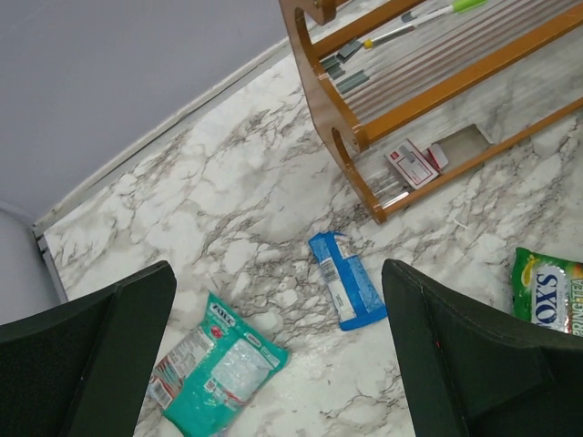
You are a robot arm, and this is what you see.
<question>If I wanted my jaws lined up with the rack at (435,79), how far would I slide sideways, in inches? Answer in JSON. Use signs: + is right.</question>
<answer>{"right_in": 6.2}</answer>
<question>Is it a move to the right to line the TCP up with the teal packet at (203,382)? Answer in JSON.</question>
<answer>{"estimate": false}</answer>
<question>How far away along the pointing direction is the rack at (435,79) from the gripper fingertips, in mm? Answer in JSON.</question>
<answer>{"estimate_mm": 268}</answer>
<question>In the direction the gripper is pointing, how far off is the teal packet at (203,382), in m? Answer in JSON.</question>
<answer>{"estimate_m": 0.048}</answer>
